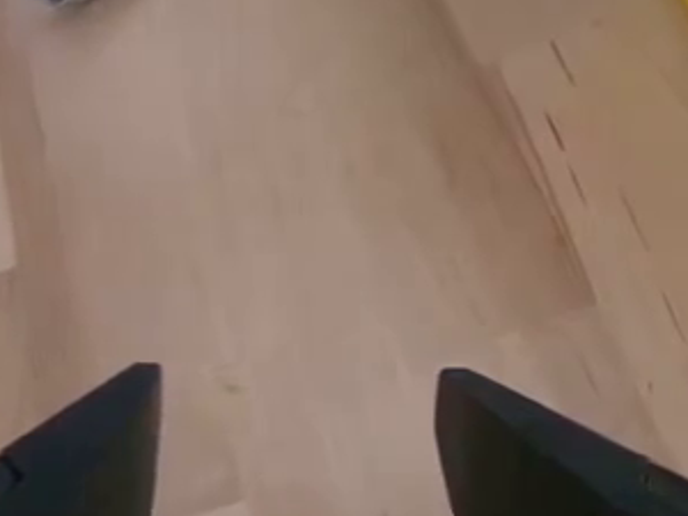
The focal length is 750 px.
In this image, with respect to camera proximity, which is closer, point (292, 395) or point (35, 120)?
point (292, 395)

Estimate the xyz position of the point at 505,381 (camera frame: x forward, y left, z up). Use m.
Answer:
(0.179, -0.037, -0.029)

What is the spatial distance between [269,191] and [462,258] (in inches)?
2.10

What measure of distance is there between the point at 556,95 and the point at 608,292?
0.06 m

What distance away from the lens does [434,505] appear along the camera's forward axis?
169mm

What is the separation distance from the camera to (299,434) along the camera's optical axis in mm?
177

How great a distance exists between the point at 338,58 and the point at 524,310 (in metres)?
0.09

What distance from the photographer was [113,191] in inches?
8.06

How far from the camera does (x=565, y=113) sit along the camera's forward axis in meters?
0.20

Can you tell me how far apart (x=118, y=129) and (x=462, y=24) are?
10.3 cm

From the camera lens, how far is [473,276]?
189 mm

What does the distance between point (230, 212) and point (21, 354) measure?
0.07 m

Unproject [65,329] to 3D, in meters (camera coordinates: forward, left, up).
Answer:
(0.190, 0.074, -0.019)

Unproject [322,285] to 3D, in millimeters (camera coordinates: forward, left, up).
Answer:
(190, 6, -7)

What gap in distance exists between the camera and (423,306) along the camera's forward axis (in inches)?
7.35

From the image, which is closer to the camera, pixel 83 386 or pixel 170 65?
pixel 83 386

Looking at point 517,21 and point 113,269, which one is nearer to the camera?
point 113,269

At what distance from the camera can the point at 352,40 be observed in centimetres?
21.8

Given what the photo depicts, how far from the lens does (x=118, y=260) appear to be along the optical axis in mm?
197

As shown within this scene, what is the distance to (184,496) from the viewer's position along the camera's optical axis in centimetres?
17.2

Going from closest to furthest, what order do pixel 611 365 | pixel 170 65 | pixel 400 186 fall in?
pixel 611 365 < pixel 400 186 < pixel 170 65

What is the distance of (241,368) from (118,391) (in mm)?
93

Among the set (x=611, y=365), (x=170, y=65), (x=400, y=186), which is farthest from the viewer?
(x=170, y=65)
